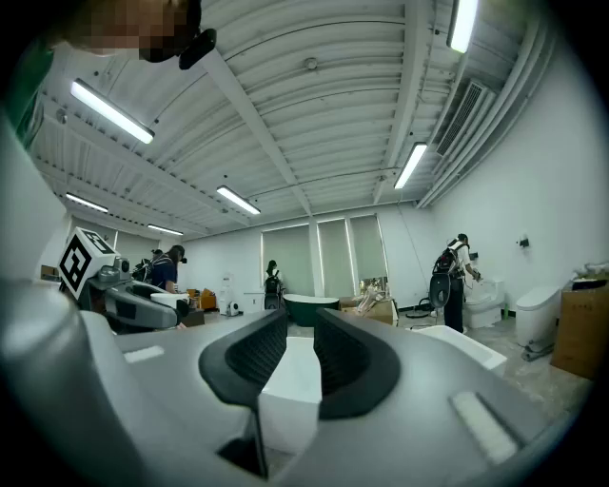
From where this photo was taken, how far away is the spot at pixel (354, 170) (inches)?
Looks like 99.5 in.
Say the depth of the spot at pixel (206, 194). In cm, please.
Somewhere near 281.5 cm.
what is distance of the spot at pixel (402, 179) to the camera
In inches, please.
Roughly 86.2 in from the viewpoint.
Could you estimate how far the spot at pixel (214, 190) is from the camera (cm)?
That's 273.2 cm.
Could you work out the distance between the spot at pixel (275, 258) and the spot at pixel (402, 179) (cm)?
I'd say 369.9 cm.
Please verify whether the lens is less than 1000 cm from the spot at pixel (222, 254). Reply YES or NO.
YES.
